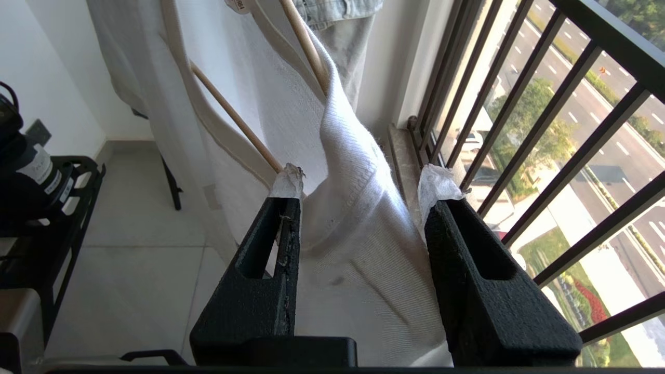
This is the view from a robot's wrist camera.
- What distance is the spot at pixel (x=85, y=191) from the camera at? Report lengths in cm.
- Looks like 44.7 cm.
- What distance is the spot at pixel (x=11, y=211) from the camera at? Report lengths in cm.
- Looks like 39.7 cm.
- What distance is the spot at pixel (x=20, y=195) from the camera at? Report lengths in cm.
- Looks like 38.9 cm.
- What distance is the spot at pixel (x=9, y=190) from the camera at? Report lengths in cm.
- Looks like 38.2 cm.
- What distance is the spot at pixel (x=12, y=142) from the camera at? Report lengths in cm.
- Looks like 38.3 cm.
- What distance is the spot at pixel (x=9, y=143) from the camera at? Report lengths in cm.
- Looks like 38.0 cm.
